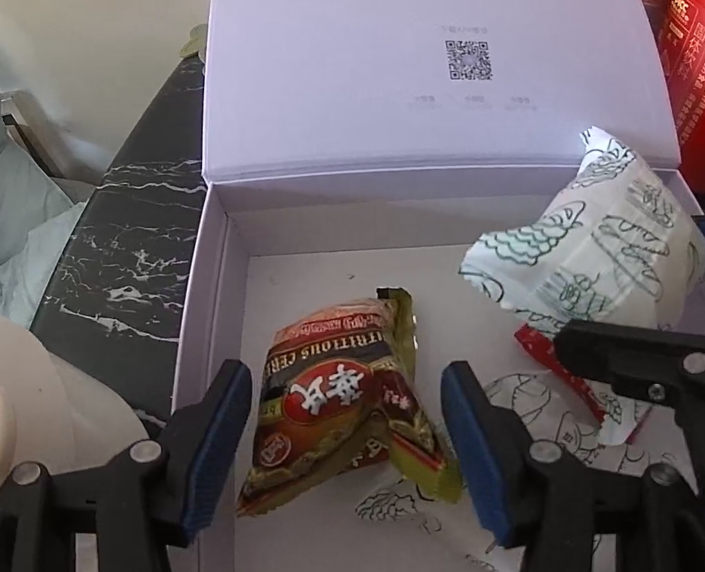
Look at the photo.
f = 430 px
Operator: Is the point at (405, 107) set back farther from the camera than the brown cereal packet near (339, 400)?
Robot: Yes.
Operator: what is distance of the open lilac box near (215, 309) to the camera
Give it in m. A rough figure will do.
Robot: 0.16
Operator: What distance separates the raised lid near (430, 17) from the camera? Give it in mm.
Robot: 156
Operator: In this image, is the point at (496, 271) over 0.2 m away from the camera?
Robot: No.
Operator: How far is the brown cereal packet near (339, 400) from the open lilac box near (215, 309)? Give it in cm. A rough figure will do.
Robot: 7
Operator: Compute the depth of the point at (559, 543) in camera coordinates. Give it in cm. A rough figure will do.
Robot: 5
